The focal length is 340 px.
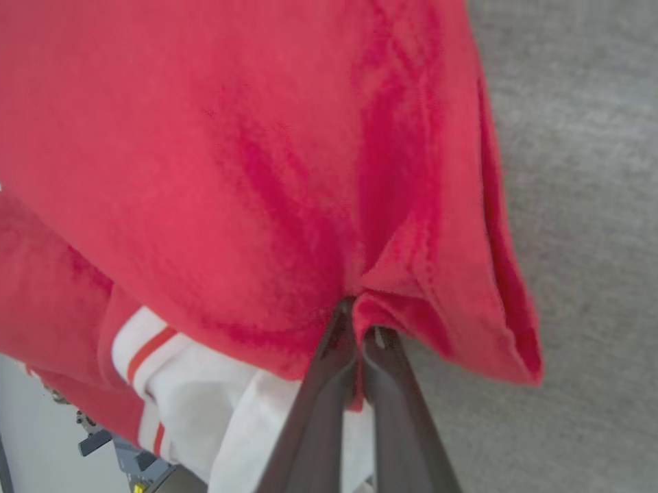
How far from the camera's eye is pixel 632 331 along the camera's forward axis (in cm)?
7.3

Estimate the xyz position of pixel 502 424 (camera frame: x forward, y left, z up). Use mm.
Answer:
(92, -48, -50)

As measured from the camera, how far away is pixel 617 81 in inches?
2.61

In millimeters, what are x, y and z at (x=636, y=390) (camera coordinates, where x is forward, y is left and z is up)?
(75, -73, -35)

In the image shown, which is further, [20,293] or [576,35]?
[20,293]

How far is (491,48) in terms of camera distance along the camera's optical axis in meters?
0.074

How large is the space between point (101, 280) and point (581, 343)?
0.454ft

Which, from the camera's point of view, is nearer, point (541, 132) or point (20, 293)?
point (541, 132)

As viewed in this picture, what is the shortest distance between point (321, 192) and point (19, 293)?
102mm

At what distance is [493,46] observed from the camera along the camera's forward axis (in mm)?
73

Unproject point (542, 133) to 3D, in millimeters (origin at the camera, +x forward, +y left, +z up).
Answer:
(74, -48, 26)

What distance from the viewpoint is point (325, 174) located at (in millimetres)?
84

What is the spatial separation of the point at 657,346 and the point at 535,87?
6.5 cm

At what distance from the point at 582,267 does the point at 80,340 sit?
0.141 m

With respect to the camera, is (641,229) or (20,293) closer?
(641,229)

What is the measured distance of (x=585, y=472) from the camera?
8.6 centimetres

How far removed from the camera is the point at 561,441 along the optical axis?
8.6cm

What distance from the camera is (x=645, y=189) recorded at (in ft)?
0.221

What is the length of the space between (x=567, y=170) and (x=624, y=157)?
11 millimetres

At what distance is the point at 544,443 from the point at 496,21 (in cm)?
10.8

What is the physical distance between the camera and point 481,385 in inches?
3.53
